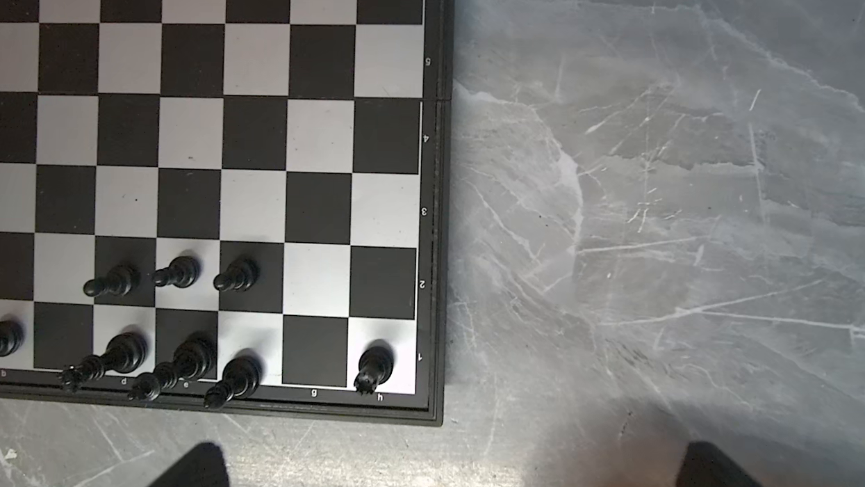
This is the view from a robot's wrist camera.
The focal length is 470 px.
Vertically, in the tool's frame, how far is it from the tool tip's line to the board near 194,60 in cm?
Up by 3.6 cm.
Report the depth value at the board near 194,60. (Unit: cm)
25.2 cm.
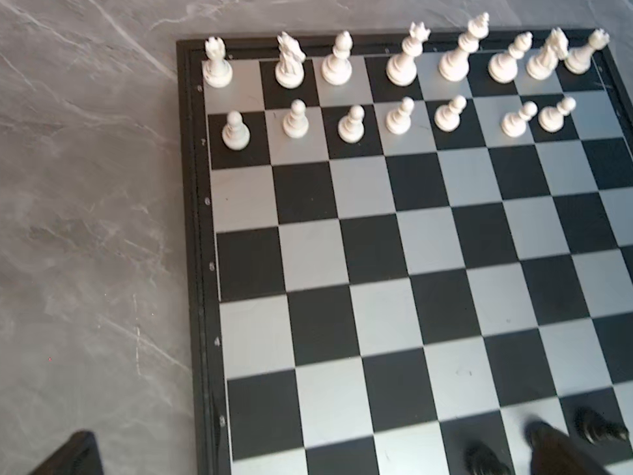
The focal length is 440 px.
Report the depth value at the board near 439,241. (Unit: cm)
26.3 cm.
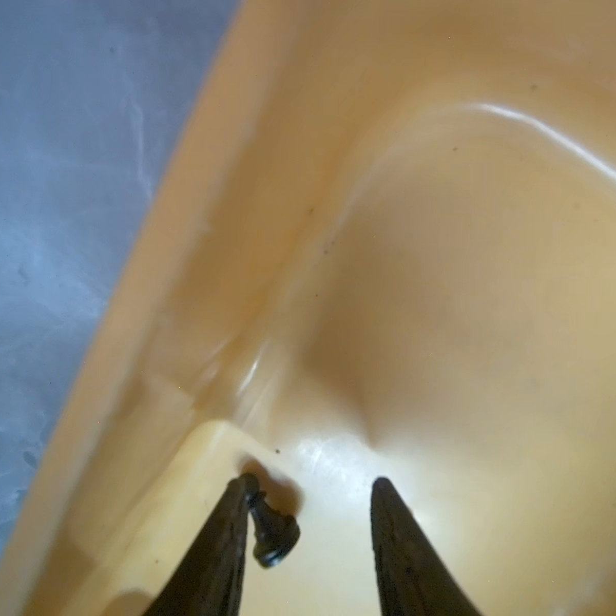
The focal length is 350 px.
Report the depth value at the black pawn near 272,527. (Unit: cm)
11.2 cm.
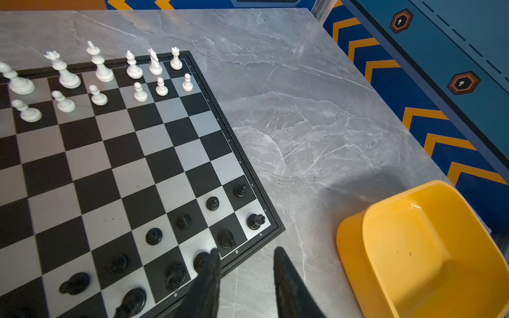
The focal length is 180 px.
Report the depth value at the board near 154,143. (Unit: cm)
23.3 cm.
